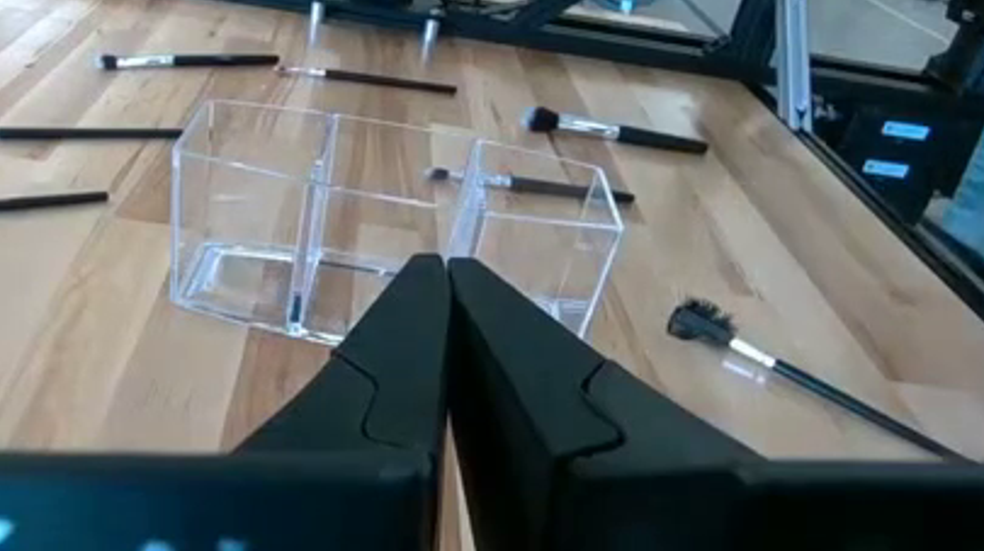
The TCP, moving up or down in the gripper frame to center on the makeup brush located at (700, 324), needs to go 0.15 metres down.
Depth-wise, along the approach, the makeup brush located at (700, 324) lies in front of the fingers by 0.24 metres.
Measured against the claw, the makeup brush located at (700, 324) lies right.
